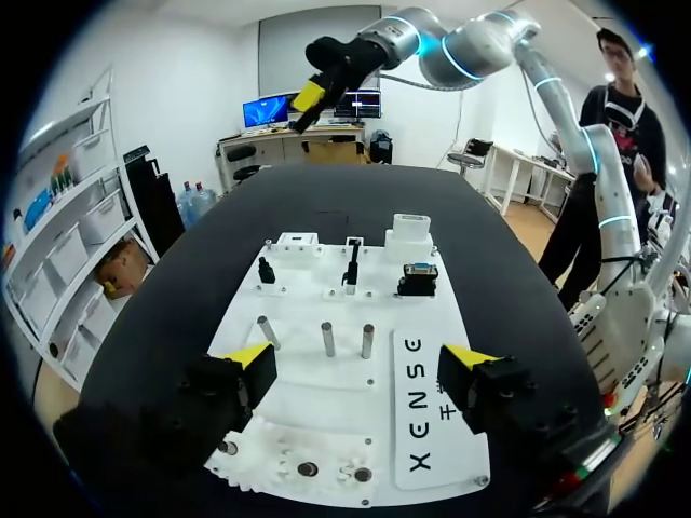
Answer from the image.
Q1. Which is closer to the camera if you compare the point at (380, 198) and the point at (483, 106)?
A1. the point at (380, 198)

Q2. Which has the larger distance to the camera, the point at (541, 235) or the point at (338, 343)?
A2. the point at (541, 235)

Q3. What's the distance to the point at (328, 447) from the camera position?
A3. 4.7 inches

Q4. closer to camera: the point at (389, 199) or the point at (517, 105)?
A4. the point at (389, 199)

